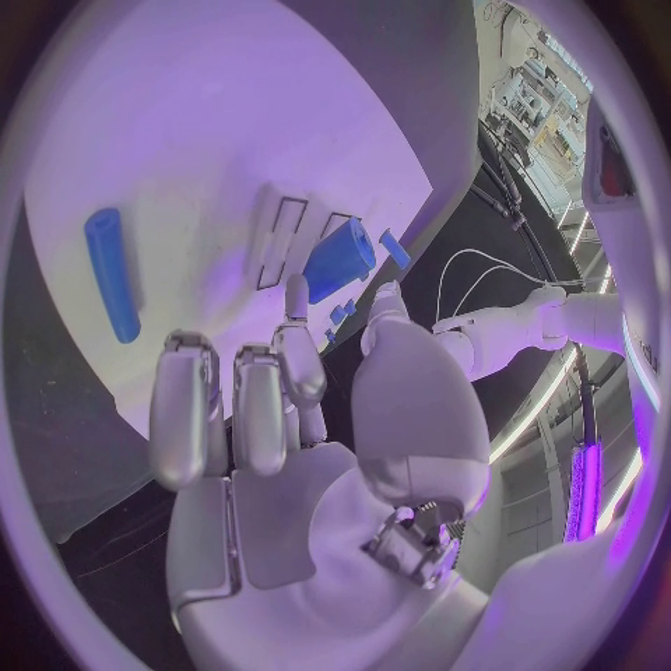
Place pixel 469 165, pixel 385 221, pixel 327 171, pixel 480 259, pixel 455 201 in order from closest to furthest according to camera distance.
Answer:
pixel 327 171 < pixel 385 221 < pixel 469 165 < pixel 455 201 < pixel 480 259

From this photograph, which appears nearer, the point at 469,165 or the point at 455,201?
the point at 469,165

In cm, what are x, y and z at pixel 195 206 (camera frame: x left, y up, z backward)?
(5.8, 4.5, -6.3)

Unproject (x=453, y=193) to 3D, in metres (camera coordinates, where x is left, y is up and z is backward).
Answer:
(-0.302, 0.274, -0.348)

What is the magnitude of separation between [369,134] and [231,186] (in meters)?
0.093

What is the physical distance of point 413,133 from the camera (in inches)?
4.70

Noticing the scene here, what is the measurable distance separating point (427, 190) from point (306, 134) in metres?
0.239

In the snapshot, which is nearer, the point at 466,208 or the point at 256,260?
the point at 256,260

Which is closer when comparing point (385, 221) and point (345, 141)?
point (345, 141)

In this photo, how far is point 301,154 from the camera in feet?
0.266

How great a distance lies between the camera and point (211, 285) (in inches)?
3.94

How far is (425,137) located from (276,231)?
172mm

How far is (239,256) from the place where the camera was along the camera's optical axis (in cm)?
10.2

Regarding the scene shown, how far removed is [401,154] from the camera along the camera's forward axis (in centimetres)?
13.2

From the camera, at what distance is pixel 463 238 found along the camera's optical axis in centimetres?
55.2

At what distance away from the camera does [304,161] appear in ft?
0.281

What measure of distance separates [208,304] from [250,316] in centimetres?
4.6

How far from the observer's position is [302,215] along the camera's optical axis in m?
0.101

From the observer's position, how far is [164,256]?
65 millimetres

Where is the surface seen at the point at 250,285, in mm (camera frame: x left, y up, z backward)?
(55, 28, -125)

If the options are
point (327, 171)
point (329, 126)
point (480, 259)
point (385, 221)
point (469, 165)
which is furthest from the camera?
point (480, 259)

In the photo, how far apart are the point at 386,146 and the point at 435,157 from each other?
12.2cm

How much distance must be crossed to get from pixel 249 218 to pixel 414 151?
166 millimetres
